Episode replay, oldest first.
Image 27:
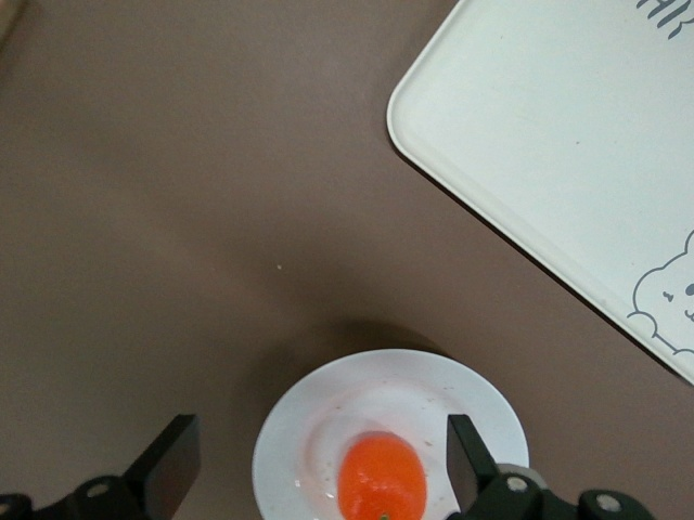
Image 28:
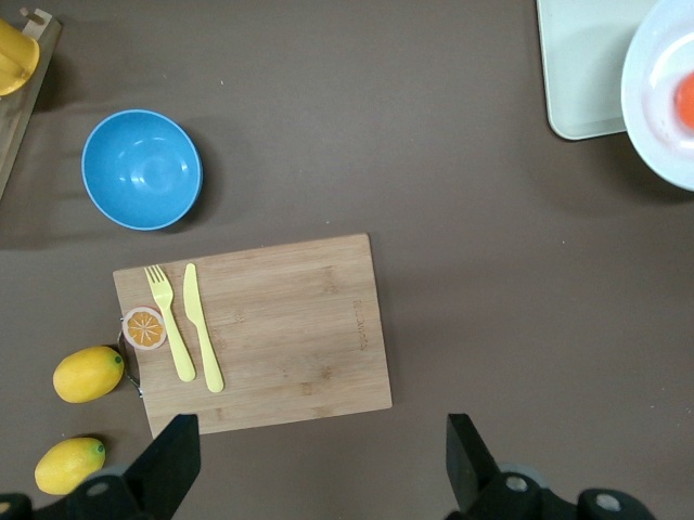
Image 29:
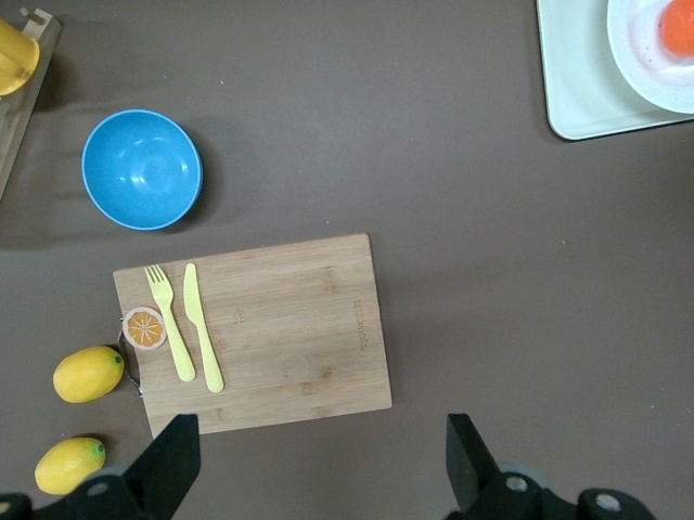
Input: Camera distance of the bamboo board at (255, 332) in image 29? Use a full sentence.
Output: The bamboo board at (255, 332) in image 29 appears at a camera distance of 546 millimeters.
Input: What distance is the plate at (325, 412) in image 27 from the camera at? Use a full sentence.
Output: In camera coordinates, the plate at (325, 412) in image 27 has a depth of 357 millimeters.
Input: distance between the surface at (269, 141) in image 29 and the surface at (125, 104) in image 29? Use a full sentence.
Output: From the surface at (269, 141) in image 29 to the surface at (125, 104) in image 29 it is 182 millimeters.
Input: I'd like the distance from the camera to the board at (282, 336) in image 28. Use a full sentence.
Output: Seen from the camera, the board at (282, 336) in image 28 lies at a depth of 547 millimeters.
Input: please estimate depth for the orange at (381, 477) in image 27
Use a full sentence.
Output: The orange at (381, 477) in image 27 is at a depth of 337 millimeters.
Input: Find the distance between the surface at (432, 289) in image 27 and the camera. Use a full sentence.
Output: The surface at (432, 289) in image 27 sits 344 millimeters from the camera.
